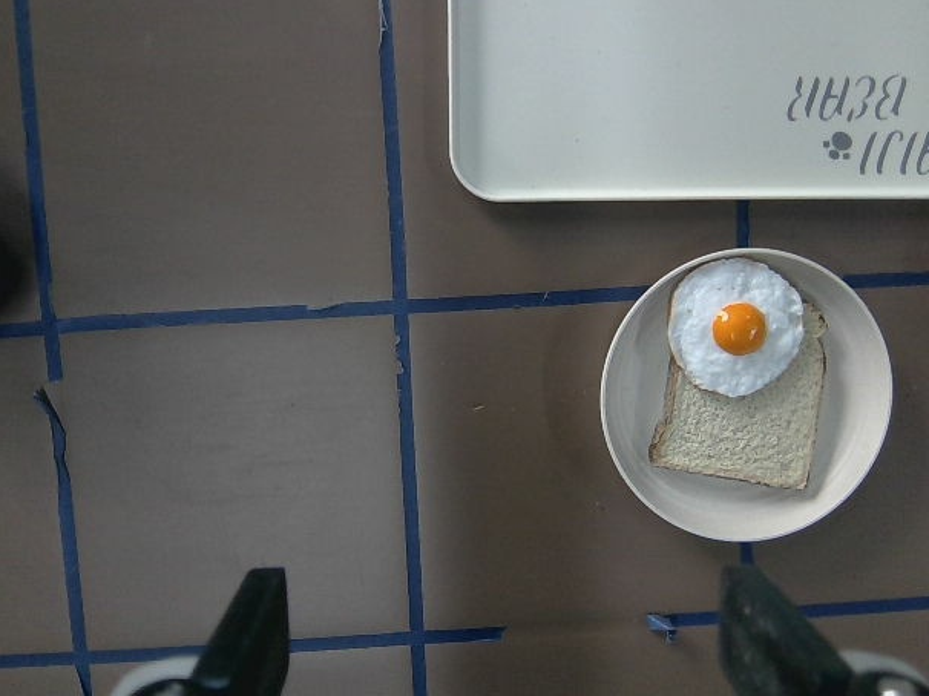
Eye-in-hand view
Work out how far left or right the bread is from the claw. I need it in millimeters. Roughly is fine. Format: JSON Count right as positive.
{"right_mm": 203}

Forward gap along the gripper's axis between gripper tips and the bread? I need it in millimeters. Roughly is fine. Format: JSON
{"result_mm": 323}

